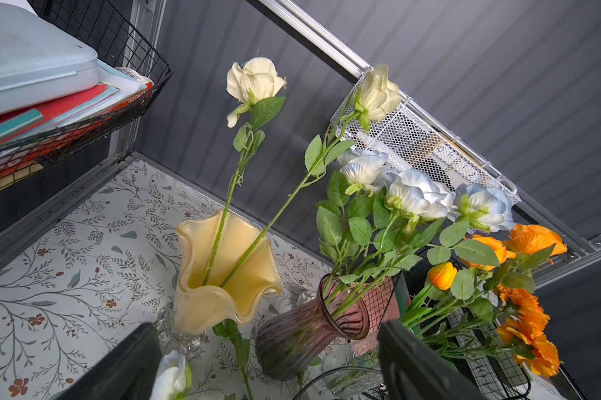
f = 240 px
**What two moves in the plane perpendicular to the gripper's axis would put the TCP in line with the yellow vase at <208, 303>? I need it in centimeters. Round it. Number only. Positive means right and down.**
-7, 14

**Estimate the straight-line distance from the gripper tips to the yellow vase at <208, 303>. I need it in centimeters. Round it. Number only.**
21

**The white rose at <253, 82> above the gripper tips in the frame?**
yes

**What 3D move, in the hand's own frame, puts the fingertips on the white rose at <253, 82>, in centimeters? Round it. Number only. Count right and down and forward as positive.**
-2, -7, 28

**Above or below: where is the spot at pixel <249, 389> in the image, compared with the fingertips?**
below

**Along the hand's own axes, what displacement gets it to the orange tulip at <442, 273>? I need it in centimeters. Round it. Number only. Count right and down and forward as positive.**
29, 20, 24

